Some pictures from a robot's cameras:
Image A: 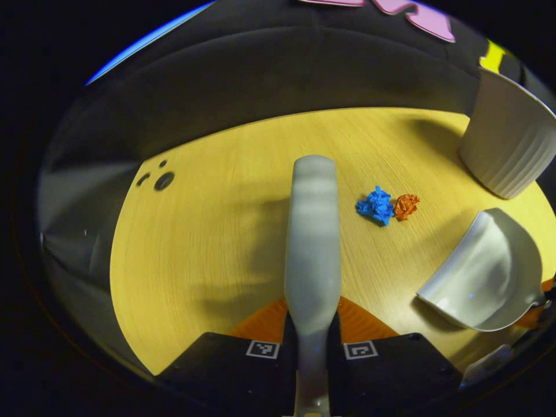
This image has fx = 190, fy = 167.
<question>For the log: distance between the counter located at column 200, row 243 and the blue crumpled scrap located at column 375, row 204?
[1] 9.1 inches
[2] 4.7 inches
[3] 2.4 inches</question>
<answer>[1]</answer>
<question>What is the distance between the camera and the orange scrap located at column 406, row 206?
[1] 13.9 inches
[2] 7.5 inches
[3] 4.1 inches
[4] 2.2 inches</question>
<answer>[2]</answer>
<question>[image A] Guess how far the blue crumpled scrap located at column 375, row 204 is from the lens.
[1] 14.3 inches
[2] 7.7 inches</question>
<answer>[2]</answer>
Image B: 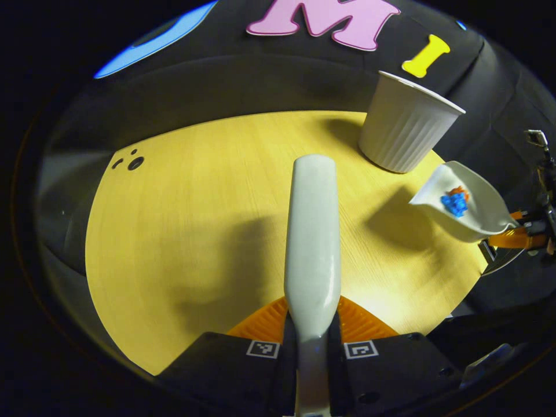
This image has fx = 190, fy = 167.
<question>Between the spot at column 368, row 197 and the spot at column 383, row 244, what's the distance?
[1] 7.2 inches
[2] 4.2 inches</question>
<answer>[2]</answer>
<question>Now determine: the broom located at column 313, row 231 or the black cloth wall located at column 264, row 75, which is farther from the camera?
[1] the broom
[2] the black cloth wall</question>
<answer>[2]</answer>
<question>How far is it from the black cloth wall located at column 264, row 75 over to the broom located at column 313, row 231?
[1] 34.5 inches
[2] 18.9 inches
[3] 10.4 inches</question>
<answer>[2]</answer>
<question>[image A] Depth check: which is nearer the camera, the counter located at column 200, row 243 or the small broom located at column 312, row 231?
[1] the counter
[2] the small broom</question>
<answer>[2]</answer>
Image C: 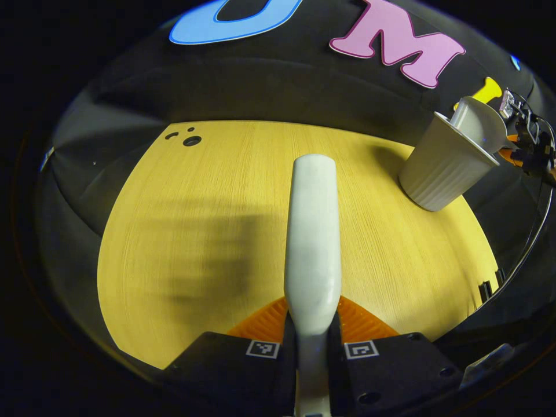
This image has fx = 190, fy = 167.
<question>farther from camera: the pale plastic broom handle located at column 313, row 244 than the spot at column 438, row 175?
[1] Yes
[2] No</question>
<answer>[2]</answer>
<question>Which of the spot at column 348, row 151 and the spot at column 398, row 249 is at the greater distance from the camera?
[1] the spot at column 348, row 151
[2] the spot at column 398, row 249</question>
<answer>[1]</answer>
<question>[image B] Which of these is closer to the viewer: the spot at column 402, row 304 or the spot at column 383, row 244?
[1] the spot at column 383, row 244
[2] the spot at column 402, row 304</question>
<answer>[2]</answer>
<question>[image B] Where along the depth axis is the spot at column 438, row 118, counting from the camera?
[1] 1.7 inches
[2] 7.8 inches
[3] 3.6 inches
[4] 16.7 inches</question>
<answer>[2]</answer>
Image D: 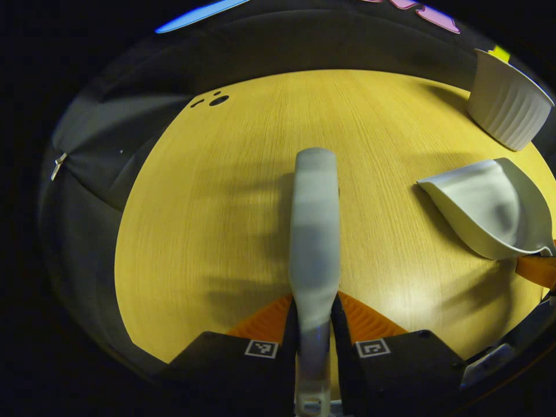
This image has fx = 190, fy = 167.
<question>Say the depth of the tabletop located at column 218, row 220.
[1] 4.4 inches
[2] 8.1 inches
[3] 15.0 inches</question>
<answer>[2]</answer>
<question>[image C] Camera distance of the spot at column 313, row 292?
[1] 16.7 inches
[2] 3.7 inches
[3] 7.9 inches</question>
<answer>[2]</answer>
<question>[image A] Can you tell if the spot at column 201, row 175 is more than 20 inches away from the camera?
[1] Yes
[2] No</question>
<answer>[2]</answer>
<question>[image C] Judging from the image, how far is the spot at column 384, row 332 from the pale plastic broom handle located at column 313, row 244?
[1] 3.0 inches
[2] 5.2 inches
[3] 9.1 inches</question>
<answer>[1]</answer>
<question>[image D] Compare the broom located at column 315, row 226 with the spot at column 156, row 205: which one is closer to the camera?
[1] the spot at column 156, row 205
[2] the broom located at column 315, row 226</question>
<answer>[2]</answer>
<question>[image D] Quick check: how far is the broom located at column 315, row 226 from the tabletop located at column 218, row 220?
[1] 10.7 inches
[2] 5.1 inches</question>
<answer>[2]</answer>
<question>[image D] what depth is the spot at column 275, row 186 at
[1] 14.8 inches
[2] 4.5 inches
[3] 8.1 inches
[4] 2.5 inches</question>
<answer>[3]</answer>
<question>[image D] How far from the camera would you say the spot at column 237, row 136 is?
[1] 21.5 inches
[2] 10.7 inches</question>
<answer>[2]</answer>
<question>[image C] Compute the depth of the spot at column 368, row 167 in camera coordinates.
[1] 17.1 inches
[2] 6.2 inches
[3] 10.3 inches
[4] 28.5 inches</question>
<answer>[1]</answer>
